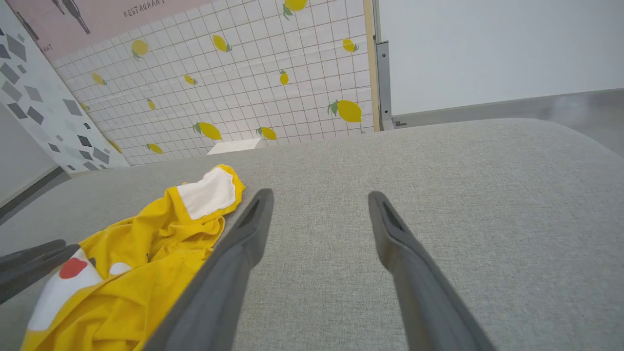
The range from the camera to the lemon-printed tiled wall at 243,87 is 86.9 centimeters.
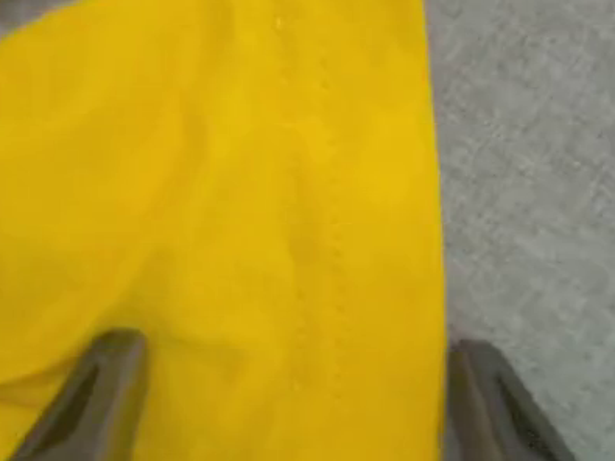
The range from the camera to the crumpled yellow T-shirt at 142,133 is 10.3 centimeters.
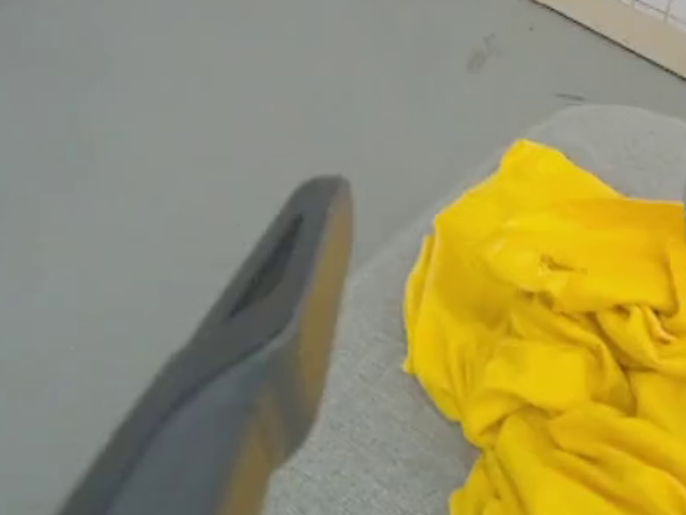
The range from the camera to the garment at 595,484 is 25.5 centimeters.
